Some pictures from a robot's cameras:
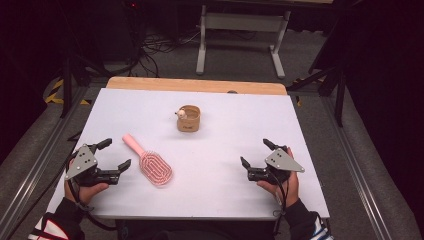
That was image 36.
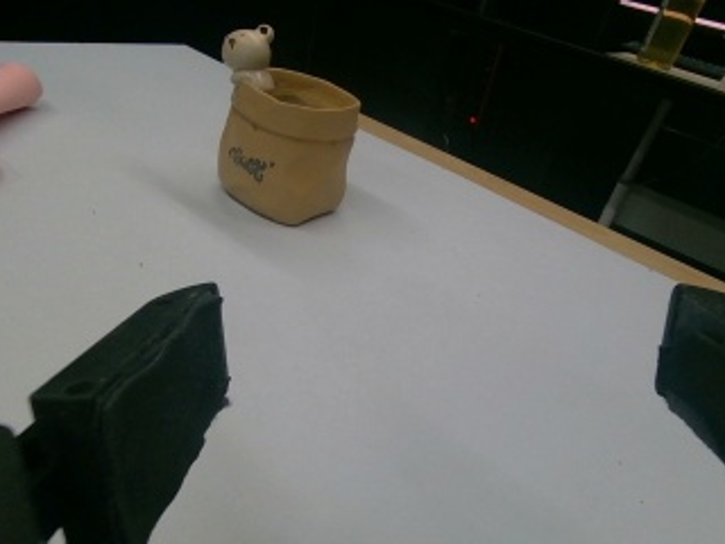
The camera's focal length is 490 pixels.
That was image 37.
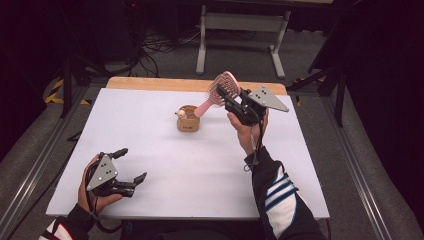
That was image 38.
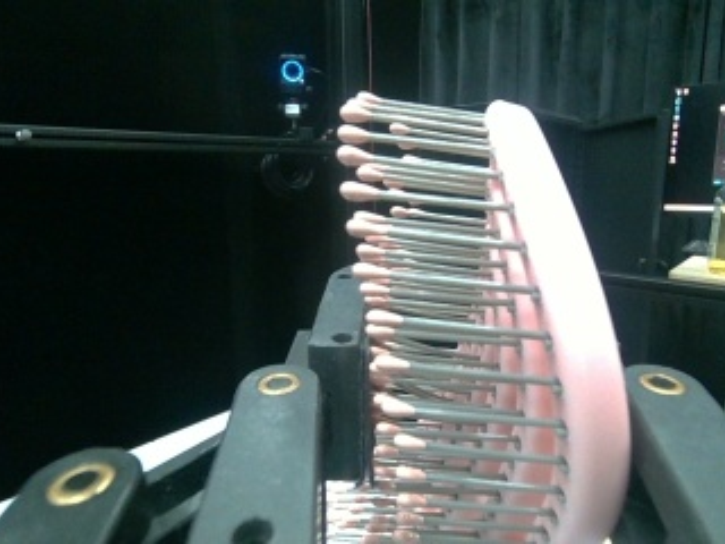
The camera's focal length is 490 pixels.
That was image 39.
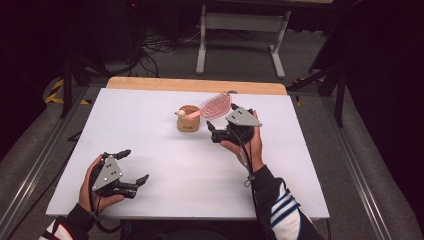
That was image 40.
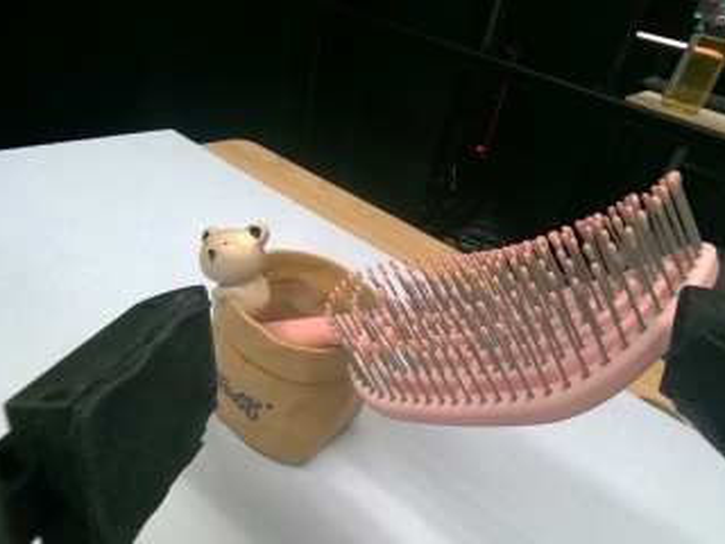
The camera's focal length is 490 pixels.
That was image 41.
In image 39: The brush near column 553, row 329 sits 6.6 centimeters from the camera.
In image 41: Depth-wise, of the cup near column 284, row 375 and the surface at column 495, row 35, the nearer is the cup near column 284, row 375.
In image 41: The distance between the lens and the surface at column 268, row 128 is 141.6 centimeters.
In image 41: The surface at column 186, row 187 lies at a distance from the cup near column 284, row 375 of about 30.9 centimeters.
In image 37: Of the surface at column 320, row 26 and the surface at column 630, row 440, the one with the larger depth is the surface at column 320, row 26.
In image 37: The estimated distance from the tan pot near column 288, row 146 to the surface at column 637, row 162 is 145.7 centimeters.
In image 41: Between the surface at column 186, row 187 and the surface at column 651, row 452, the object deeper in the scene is the surface at column 186, row 187.
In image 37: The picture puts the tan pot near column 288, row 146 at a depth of 28.6 centimeters.
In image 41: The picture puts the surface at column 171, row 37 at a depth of 117.3 centimeters.
